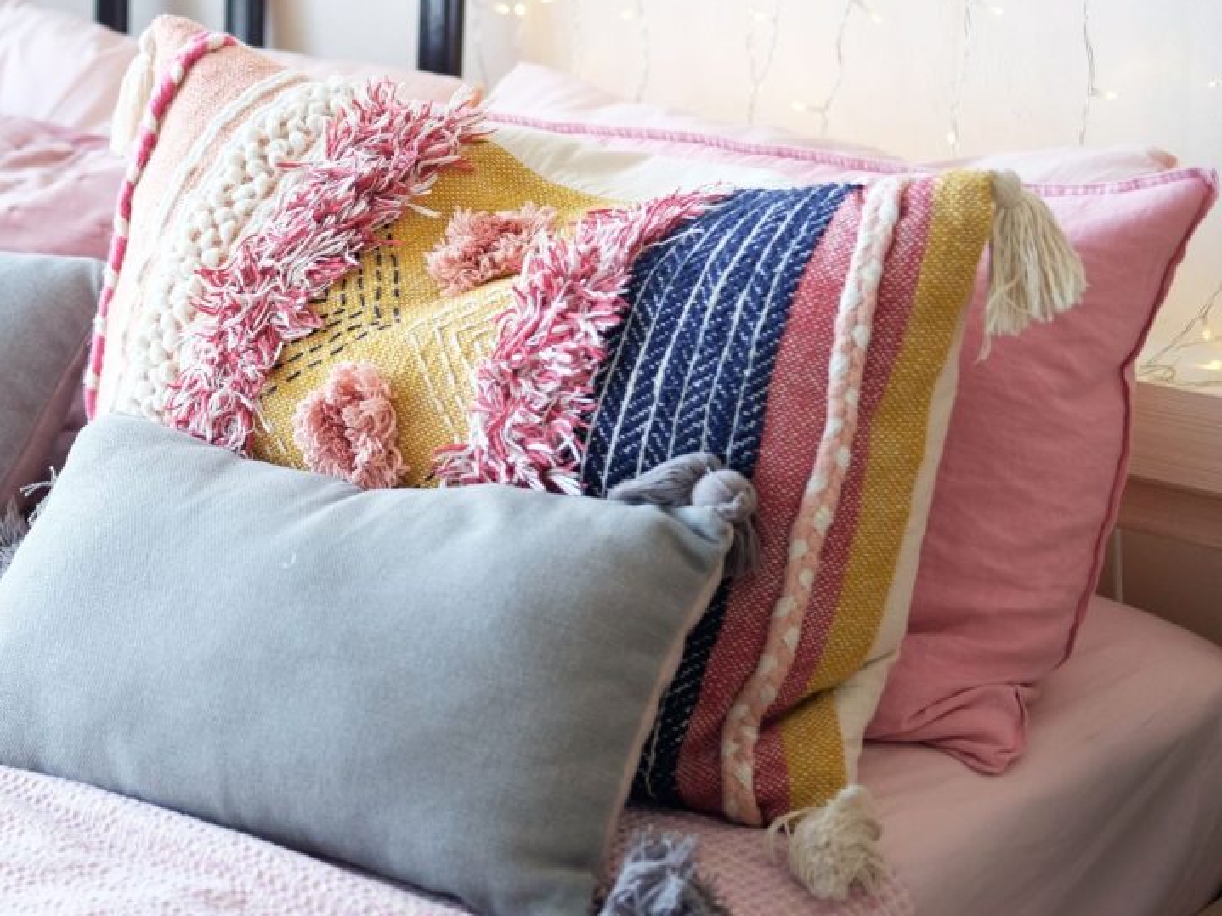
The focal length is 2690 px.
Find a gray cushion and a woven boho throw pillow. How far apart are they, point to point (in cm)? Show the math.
Gray cushion: at (337, 660), depth ≈ 160.7 cm
Woven boho throw pillow: at (577, 367), depth ≈ 171.2 cm
Difference across the image ≈ 23.4 cm
Depth difference = 171.2 − 160.7 = 10.5 cm
Distance = √(difference across the image² + depth difference²) = √(23.4² + 10.5²) = 25.6 cm
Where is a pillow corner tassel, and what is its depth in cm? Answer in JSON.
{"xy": [1027, 262], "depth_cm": 167.5}
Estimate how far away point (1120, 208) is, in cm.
183.2
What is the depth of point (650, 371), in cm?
170.0
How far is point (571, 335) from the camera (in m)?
1.72
